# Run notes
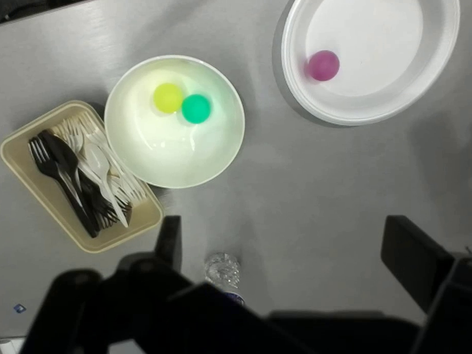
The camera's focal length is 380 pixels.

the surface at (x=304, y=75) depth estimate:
52.1 cm.
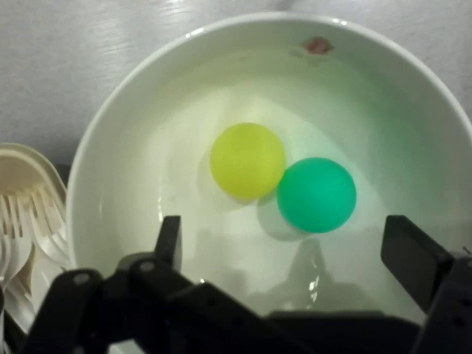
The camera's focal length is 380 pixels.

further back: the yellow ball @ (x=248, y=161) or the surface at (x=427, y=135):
The yellow ball @ (x=248, y=161).
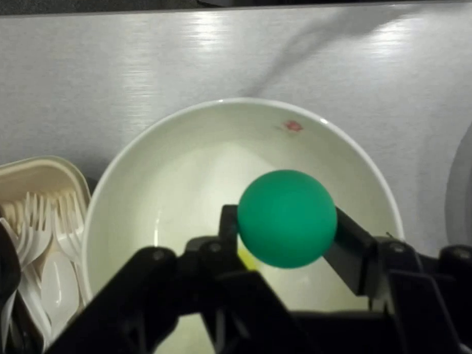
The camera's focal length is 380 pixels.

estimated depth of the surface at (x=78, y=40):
27.1 cm.
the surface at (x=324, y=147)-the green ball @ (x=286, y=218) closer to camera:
The green ball @ (x=286, y=218).
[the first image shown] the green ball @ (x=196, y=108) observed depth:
49.6 cm.
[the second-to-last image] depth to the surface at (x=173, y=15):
21.5 cm.
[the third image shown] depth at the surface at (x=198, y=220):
26.9 cm.
